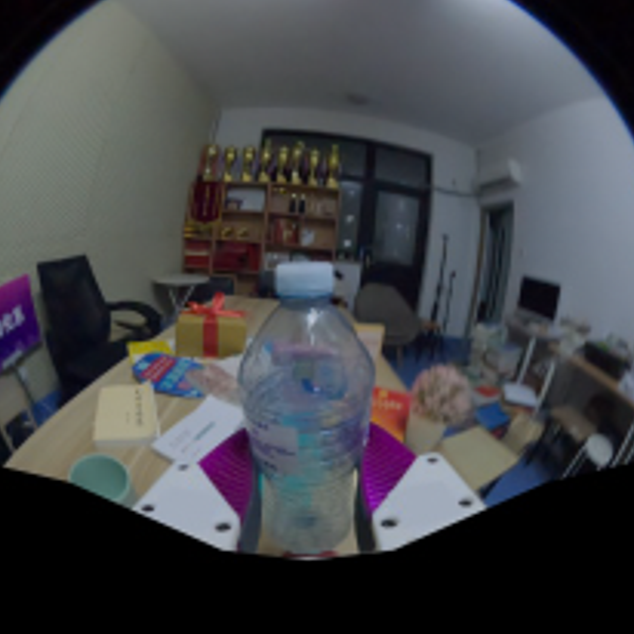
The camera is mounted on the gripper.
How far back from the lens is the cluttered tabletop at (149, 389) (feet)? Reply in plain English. Somewhere near 1.6 ft.
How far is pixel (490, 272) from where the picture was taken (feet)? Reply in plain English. Estimated at 10.9 ft.
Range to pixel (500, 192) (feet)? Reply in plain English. It's 8.4 ft away.
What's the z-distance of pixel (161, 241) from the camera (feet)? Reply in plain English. Somewhere near 8.1 ft.
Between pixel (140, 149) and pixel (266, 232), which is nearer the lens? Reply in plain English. Pixel (140, 149), by the look of it.
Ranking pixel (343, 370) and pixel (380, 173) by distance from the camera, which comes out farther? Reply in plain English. It would be pixel (380, 173).
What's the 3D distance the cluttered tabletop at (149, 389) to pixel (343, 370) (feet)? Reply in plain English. Roughly 1.8 ft in a straight line.
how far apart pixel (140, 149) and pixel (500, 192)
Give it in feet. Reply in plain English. I get 13.2 ft.
